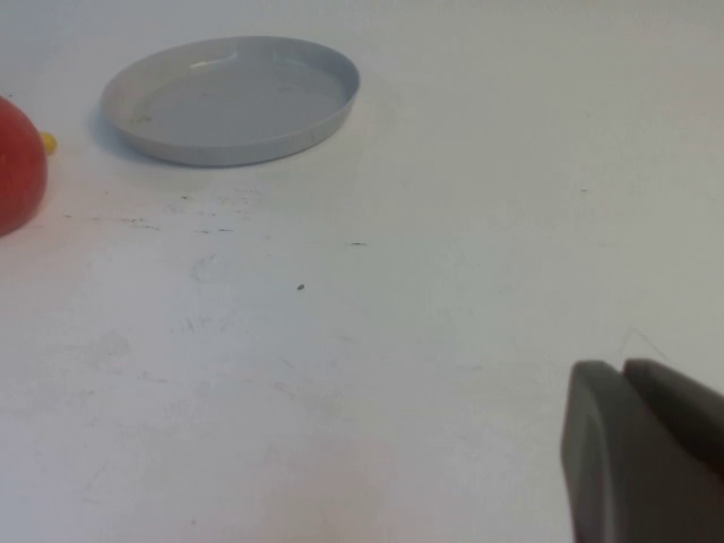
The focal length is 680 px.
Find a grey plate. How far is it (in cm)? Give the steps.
Location: (231, 98)
Endpoints: (99, 114), (357, 90)
Apparent size = sqrt((357 - 99)^2 + (114 - 90)^2) = 259 px
True size ≈ 17.8 cm
Distance = focal length * true size / apparent size = 680 * 17.8 / 259 = 46.7 cm
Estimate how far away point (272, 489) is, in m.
0.258
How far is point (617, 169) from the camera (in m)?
0.422
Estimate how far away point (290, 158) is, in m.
0.447
